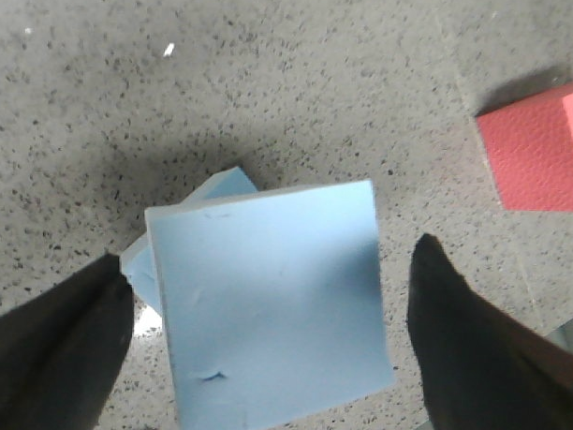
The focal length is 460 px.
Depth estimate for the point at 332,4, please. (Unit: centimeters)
Maybe 24.9 centimeters.

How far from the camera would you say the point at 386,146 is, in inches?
The point at 386,146 sits about 10.3 inches away.

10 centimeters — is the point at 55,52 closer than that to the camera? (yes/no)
No.

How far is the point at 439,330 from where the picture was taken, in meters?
It's 0.096 meters away.

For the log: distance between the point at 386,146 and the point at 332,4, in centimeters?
I get 8.4 centimeters.

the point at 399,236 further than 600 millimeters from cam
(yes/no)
No.

